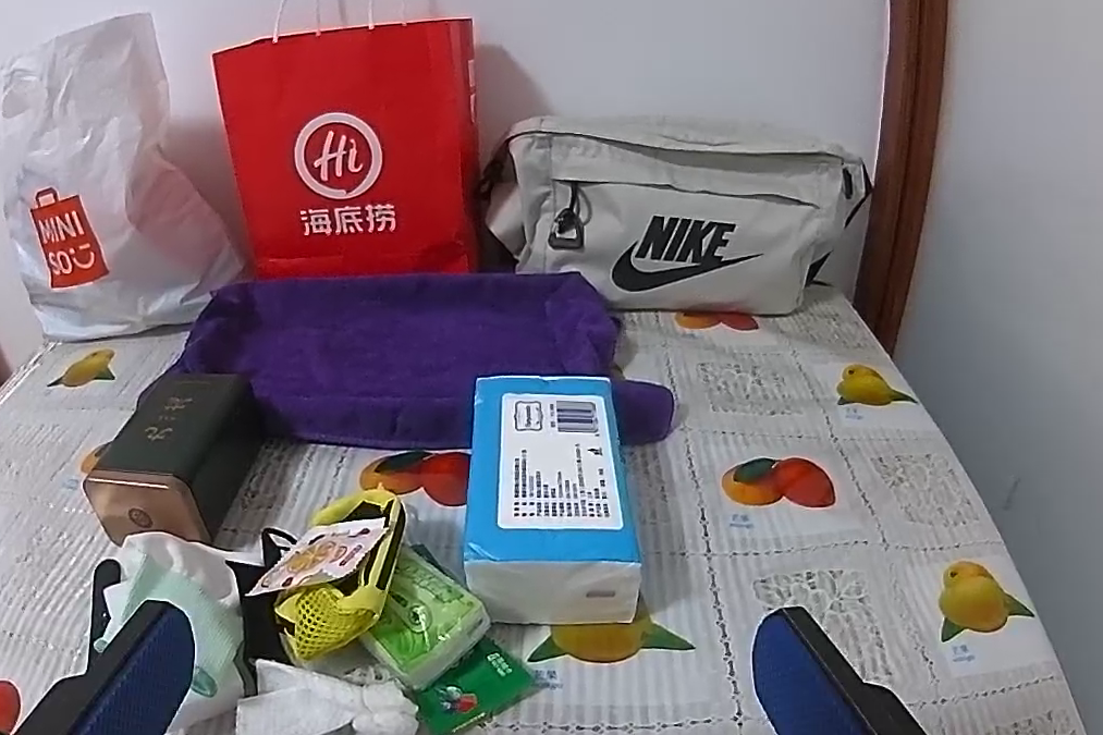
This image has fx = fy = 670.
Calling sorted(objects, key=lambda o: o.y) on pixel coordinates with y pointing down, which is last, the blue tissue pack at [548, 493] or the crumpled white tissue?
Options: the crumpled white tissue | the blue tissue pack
the crumpled white tissue
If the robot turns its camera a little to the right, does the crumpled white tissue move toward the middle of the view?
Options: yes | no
no
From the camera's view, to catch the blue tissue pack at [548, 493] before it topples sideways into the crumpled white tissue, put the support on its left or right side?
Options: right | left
left
